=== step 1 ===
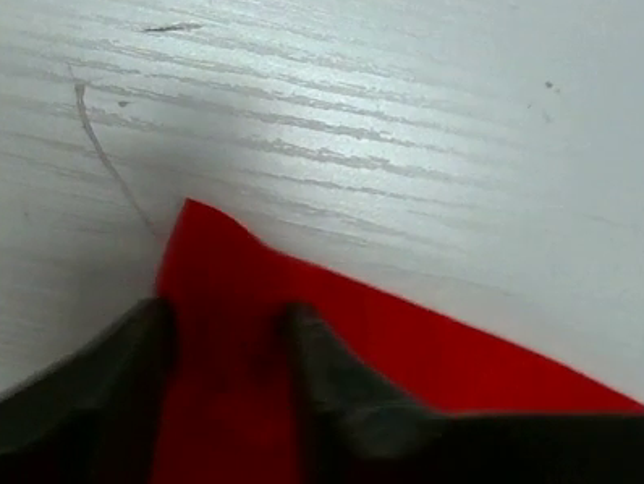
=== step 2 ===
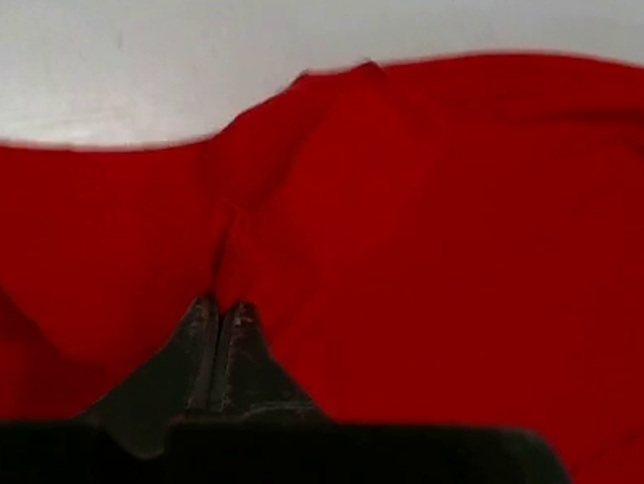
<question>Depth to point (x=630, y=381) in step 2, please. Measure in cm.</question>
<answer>39.1 cm</answer>
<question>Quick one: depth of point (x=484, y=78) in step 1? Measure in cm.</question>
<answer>15.6 cm</answer>
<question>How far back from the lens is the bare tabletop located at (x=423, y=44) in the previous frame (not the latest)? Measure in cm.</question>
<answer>15.3 cm</answer>
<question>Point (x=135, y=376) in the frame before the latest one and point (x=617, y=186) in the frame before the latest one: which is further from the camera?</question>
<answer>point (x=617, y=186) in the frame before the latest one</answer>
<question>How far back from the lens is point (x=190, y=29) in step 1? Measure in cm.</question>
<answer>14.2 cm</answer>
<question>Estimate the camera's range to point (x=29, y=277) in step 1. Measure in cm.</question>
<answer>14.3 cm</answer>
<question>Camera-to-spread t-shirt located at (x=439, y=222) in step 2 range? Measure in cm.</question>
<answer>33.7 cm</answer>
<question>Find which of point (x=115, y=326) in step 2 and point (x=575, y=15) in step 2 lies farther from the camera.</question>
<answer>point (x=575, y=15) in step 2</answer>
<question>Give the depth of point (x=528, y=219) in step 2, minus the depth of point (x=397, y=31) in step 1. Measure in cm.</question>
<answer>21.5 cm</answer>
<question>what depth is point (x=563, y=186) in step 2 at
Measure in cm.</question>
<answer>37.8 cm</answer>
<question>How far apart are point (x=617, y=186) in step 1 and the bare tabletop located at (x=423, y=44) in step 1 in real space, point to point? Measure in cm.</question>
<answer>6.1 cm</answer>
